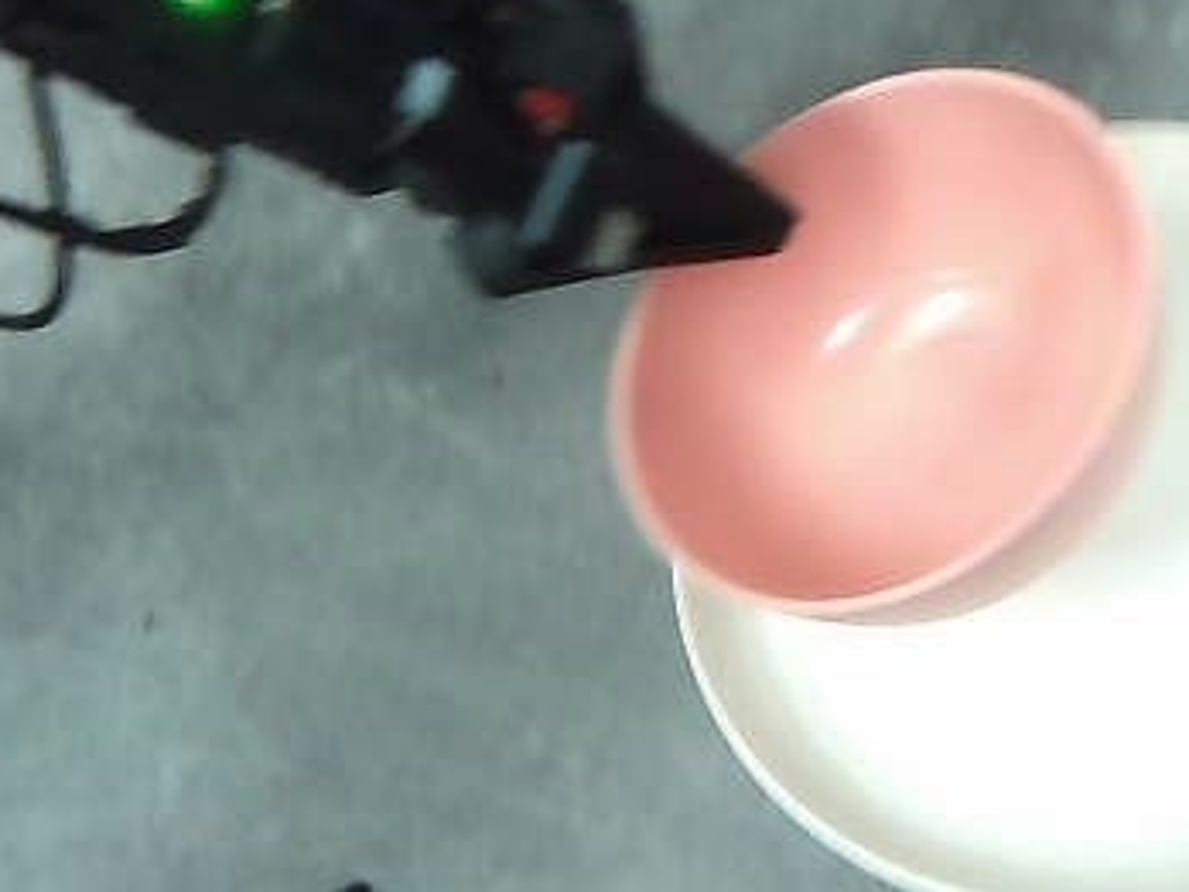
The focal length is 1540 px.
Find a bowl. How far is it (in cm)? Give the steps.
Pixel: (869, 422)
Endpoints: (620, 345), (1149, 345)
Size in the image = 1149 - 620 = 529 px
Physical size ≈ 11.9 cm
Depth = focal length × physical size / size in the image = 1540 × 11.9 / 529 = 34.6 cm
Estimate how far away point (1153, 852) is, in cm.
33.7
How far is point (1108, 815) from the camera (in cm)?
34.5
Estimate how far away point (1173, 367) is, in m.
0.39
